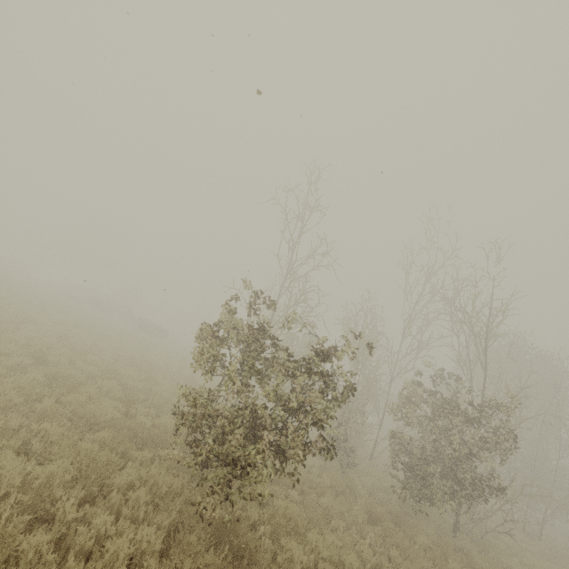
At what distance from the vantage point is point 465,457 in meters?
10.7

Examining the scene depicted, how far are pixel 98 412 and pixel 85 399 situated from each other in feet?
4.17

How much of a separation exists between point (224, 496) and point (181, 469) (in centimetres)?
229

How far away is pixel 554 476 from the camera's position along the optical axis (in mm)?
16172

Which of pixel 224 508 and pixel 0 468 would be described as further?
pixel 224 508

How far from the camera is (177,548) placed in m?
4.48

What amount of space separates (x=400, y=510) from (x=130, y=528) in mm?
9496

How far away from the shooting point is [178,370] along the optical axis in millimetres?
18281

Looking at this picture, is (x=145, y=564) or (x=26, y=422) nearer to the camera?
(x=145, y=564)

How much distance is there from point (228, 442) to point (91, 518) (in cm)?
234

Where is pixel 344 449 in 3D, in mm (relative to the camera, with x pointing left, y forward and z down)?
(-2833, 13430, 7785)

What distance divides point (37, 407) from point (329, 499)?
26.1 feet

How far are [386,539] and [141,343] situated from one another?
63.2 ft

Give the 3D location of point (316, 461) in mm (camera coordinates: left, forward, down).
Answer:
(-1342, 11766, 7335)

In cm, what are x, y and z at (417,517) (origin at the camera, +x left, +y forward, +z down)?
(-489, 1047, 859)

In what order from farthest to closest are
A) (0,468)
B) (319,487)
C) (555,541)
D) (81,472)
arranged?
(555,541) → (319,487) → (81,472) → (0,468)

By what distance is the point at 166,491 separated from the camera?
5.97m

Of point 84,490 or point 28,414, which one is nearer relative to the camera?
point 84,490

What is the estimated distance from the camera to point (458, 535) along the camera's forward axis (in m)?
10.6

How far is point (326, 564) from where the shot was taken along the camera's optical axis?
19.0 feet

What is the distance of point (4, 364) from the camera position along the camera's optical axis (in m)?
7.89

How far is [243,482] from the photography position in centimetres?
531

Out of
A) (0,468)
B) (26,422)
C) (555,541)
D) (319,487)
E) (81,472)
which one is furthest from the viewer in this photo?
(555,541)
